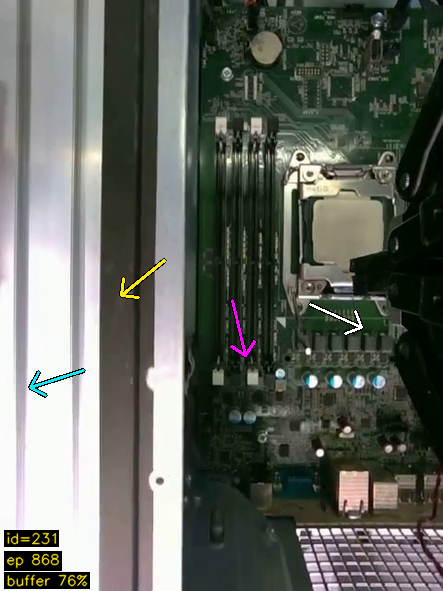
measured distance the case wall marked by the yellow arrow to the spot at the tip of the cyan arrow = 21.9 cm
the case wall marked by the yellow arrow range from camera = 8.0 cm
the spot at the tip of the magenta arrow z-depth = 22.6 cm
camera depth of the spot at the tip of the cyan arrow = 25.5 cm
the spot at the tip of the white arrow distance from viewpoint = 22.9 cm
